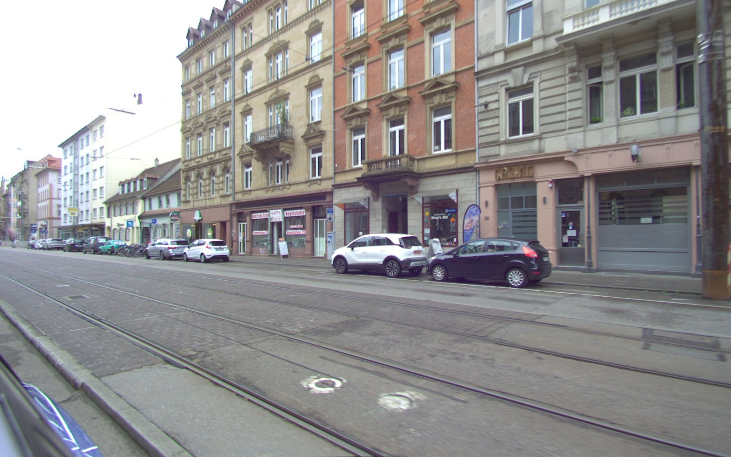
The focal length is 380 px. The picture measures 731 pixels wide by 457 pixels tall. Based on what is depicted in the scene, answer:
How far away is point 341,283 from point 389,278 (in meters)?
2.11

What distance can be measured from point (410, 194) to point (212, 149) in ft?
69.5

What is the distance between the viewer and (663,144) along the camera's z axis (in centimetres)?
1223

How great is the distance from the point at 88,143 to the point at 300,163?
169 feet

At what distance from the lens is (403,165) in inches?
706

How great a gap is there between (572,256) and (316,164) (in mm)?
15265

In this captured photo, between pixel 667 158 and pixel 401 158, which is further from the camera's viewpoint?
pixel 401 158

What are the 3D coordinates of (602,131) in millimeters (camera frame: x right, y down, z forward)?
(8601, -3276, 13451)

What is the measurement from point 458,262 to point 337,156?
12.4m

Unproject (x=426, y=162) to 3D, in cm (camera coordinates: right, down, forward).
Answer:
(319, -302, 1832)

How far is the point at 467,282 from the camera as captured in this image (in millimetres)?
11214

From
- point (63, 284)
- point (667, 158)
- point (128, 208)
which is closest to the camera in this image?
point (63, 284)

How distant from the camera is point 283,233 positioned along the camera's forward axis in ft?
84.2

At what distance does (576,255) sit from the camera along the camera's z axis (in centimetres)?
1425

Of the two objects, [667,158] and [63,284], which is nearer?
[63,284]

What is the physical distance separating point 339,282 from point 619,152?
10.5 metres

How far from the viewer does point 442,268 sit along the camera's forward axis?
40.6 feet

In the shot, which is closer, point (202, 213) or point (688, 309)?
point (688, 309)

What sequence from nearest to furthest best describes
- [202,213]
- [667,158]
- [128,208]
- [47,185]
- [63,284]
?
[63,284] → [667,158] → [202,213] → [128,208] → [47,185]

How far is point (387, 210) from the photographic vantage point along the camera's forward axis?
66.6 feet

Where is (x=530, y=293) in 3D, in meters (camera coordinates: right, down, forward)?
(4.00, 1.50, 8.89)

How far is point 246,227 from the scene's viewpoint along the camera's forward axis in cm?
3081

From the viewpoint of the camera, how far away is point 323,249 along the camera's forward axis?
2349 cm
